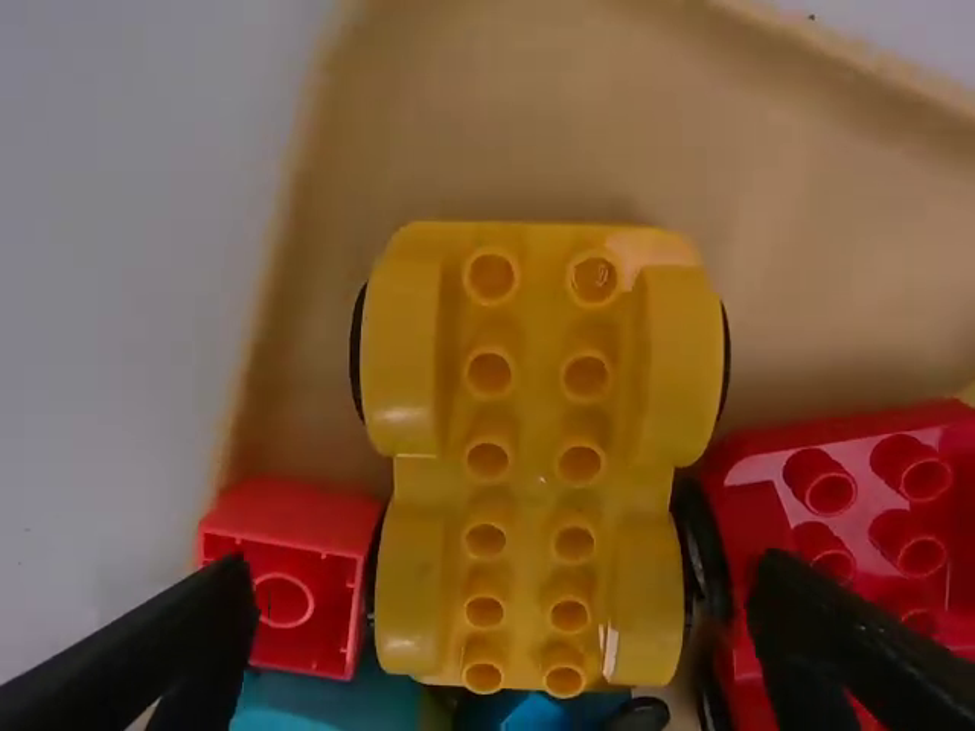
Please report the left/right offset of the red studded plastic block at pixel x=869, y=526 from the gripper. Answer in millimeters. No need to be exact.
Answer:
70 mm to the right
Work out how much the end effector should move sideways and vertically to point at the teal plastic block at pixel x=325, y=699. Answer in millimeters. No need to be exact.
Answer:
36 mm to the left and 39 mm down
